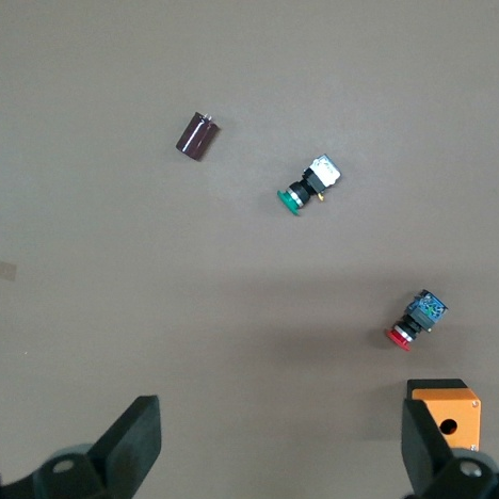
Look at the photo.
Compute the lateral displacement of the red-capped button at x=416, y=320 from the center of the fingertips.
(A) right 148 millimeters (B) left 148 millimeters
A
Shift needed to aim at the dark cylinder at x=195, y=135, excluding any forward motion?
(A) right 128 millimeters, up 168 millimeters (B) left 128 millimeters, down 168 millimeters (C) left 128 millimeters, up 168 millimeters (D) right 128 millimeters, down 168 millimeters
C
How far laterally do the gripper fingers have to travel to be aligned with the green-capped button at x=310, y=184? Answer in millimetres.
Right 13 millimeters.
